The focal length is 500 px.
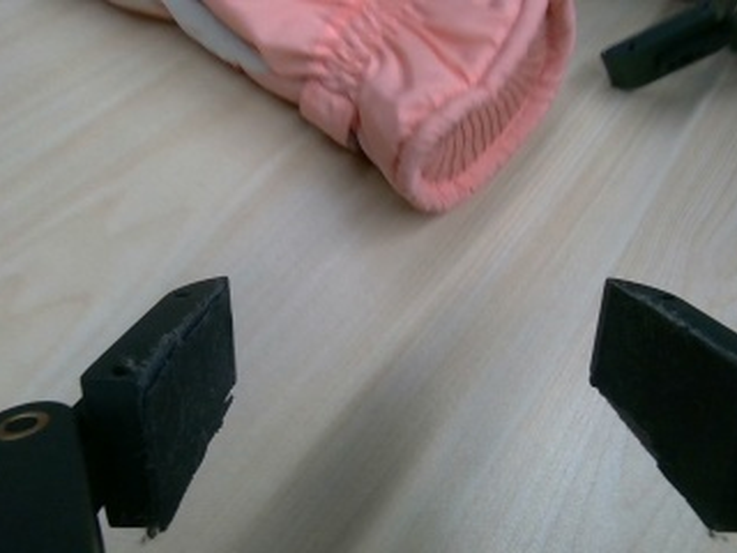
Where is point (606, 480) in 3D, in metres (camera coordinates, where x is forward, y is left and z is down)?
(0.149, -0.072, 0.061)

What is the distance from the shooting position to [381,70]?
151 mm

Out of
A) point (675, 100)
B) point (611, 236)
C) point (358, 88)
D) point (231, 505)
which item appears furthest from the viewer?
point (675, 100)

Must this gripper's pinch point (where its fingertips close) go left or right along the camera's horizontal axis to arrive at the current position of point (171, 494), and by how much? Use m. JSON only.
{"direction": "left", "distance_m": 0.039}

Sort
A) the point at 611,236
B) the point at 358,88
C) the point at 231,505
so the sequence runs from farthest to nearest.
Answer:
the point at 611,236 → the point at 358,88 → the point at 231,505

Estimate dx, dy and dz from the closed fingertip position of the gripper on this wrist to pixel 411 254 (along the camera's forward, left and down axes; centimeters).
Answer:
(6.1, -0.4, -1.4)

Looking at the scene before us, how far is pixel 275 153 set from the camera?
186mm

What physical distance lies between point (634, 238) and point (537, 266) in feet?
0.139

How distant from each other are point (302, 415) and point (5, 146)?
14.3cm

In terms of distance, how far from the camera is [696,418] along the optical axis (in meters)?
0.073

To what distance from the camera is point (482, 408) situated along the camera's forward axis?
15.5 cm

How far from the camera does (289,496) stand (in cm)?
13.9

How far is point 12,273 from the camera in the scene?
157 millimetres

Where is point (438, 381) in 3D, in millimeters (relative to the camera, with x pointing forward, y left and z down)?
(156, -22, 33)

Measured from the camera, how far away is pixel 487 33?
0.499ft

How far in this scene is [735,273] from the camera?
0.186 meters

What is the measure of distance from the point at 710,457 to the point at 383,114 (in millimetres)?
114

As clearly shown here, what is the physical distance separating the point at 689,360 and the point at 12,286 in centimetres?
17.9

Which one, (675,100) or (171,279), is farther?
(675,100)

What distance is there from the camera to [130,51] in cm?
20.0

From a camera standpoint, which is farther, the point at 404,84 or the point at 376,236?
the point at 376,236

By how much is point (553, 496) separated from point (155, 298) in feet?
0.445

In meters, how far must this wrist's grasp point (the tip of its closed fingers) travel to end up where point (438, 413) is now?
0.055

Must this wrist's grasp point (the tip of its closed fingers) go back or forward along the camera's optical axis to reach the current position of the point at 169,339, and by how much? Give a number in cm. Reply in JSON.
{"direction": "back", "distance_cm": 4.0}

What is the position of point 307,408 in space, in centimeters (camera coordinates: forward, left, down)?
(14.9, 1.8, 4.0)

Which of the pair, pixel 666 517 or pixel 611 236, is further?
pixel 611 236

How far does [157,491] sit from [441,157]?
0.126 m
